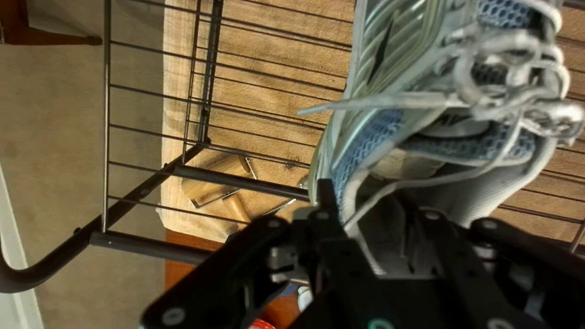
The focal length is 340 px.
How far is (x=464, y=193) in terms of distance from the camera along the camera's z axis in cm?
14.1

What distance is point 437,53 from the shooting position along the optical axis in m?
0.123

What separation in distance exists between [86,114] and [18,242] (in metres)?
0.762

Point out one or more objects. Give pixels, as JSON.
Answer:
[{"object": "dark metal wire shoe rack", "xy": [228, 180]}]

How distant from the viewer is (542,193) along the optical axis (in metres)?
0.569

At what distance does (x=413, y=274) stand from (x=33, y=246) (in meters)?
1.960

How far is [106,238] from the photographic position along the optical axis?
27.7 centimetres

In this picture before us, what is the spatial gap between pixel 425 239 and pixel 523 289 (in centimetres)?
3.6

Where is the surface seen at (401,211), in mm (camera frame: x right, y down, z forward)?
(44, 19, 138)

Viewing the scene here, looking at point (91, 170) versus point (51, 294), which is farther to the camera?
point (51, 294)

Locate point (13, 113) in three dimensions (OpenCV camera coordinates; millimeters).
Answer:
(-1121, -210, 1341)

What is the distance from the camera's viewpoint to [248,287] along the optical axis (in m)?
0.103

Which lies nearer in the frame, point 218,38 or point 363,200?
point 363,200

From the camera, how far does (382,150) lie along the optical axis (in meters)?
0.136

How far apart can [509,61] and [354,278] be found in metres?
0.090

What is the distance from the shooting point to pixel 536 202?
575 mm

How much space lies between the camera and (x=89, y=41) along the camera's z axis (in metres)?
1.209

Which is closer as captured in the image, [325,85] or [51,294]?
[325,85]
